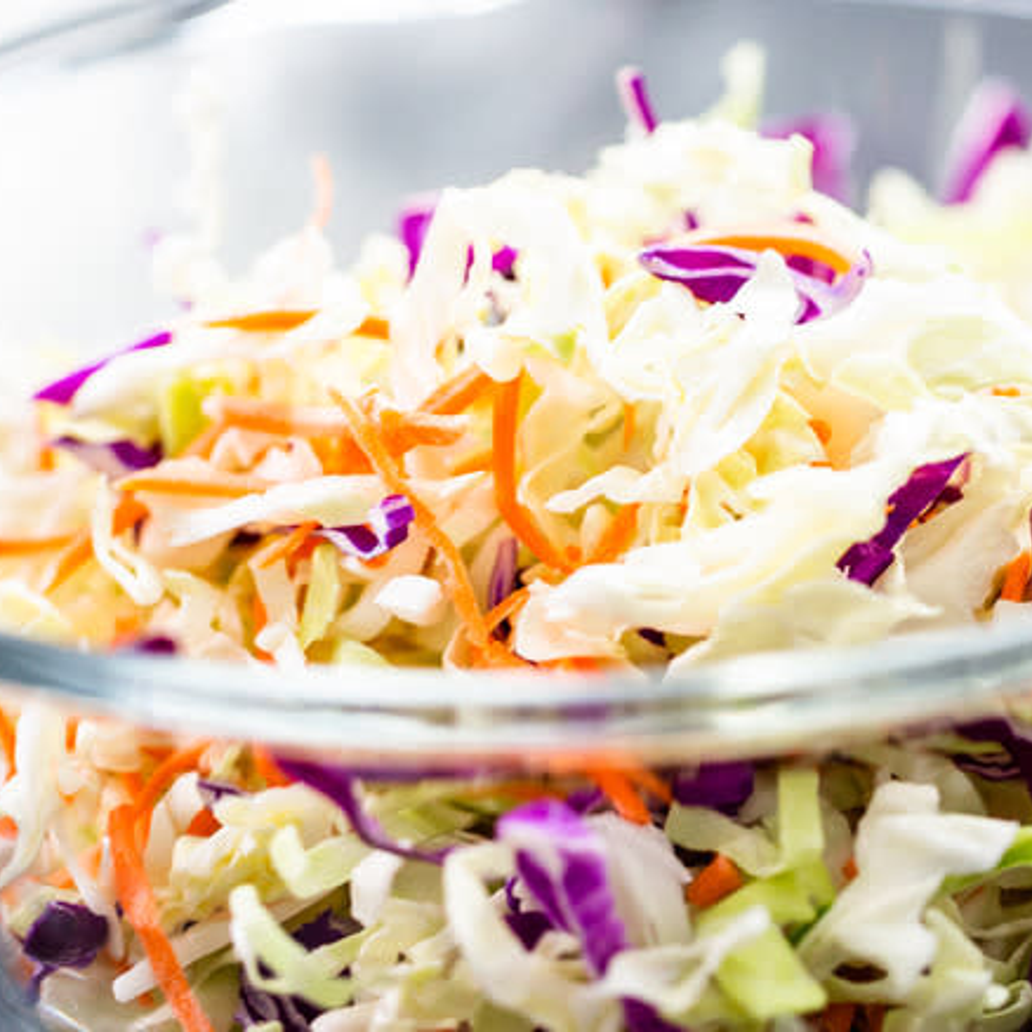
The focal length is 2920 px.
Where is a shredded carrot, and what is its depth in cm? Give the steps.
Position in the image: (422, 524)
Edges: (338, 392), (500, 660)
Apparent size = √((500 − 338)² + (660 − 392)²) = 313 px
True size ≈ 3.9 cm
Depth = focal length × true size / apparent size = 2920 × 3.9 / 313 = 36.4 cm
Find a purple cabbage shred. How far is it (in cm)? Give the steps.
Position in the image: (352, 806)
Edges: (276, 757), (437, 863)
Apparent size = √((437 − 276)² + (863 − 757)²) = 193 px
True size ≈ 2.1 cm
Depth = focal length × true size / apparent size = 2920 × 2.1 / 193 = 31.8 cm
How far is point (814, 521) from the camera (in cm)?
34.9
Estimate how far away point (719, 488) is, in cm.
36.5
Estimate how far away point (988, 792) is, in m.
0.340
